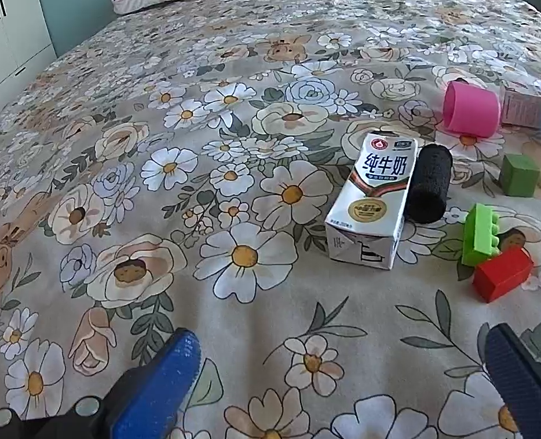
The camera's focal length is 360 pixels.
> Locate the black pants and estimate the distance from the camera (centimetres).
The camera can't see the black pants from here.
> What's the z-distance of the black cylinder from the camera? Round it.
25 cm
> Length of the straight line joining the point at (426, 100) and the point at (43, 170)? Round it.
55 cm
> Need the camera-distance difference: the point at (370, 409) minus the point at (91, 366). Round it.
-5 cm
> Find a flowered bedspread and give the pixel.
(283, 398)
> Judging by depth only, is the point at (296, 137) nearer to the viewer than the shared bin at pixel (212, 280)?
I can't see the shared bin here.
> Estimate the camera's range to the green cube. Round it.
25 cm
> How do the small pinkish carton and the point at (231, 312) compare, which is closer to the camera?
The point at (231, 312)
